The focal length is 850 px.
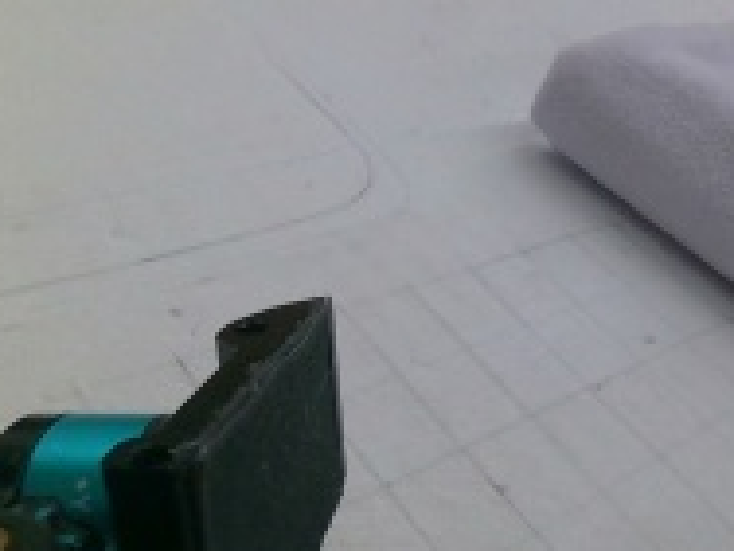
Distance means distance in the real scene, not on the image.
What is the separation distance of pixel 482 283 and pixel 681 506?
0.078m

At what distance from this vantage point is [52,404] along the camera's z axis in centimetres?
17.3

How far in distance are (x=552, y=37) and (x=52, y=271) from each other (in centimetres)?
23.8

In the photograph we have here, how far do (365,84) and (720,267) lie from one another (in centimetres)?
13.4

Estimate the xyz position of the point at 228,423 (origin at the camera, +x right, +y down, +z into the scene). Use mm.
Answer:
(-11, 12, 74)

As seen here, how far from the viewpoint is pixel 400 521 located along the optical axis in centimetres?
16.2

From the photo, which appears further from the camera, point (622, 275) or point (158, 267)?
point (622, 275)

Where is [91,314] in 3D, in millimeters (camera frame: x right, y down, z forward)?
(-56, 9, 193)

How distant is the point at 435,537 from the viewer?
16.0cm

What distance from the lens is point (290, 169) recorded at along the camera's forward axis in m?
0.248

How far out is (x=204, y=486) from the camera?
0.228 ft

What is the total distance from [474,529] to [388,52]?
7.97 inches

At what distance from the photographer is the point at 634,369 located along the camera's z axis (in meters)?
0.204

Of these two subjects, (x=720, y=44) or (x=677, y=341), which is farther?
(x=720, y=44)

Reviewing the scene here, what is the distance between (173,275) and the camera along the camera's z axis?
206 millimetres

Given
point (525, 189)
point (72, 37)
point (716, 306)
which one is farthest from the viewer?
point (72, 37)

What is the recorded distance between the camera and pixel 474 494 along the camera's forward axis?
16.8 cm

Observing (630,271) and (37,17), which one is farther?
(37,17)

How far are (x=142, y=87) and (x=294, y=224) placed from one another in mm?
72

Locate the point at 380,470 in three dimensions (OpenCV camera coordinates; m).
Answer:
(0.003, 0.039, 0.170)

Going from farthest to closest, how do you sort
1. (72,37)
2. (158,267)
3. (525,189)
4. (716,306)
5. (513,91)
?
(513,91)
(72,37)
(525,189)
(716,306)
(158,267)

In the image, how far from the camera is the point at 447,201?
0.248m

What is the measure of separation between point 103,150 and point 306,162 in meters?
0.051
